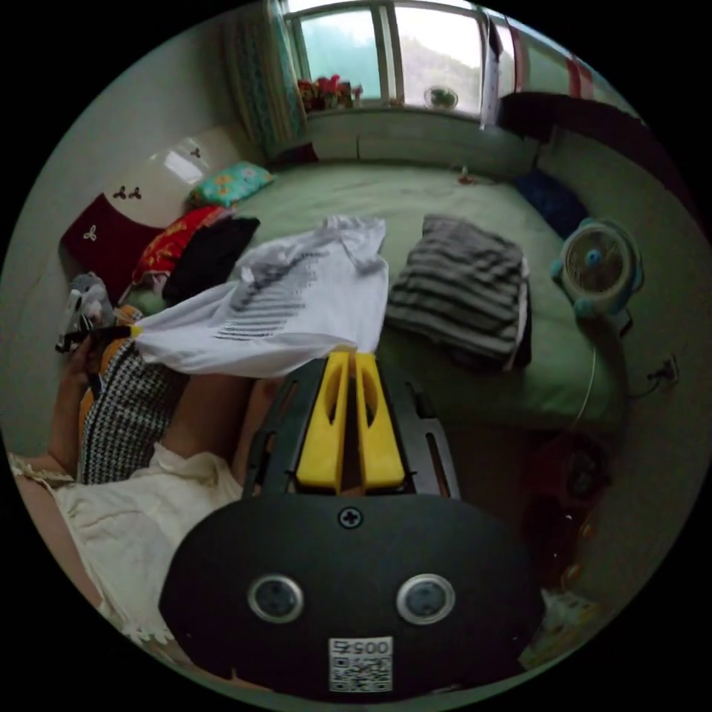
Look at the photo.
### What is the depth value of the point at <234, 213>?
Depth: 86.9 cm.

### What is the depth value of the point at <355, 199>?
Depth: 75.9 cm.

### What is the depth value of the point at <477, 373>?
Depth: 37.8 cm.

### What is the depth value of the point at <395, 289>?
Depth: 41.9 cm.

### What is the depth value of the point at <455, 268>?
Depth: 37.3 cm.

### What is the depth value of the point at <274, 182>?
Depth: 108.2 cm.

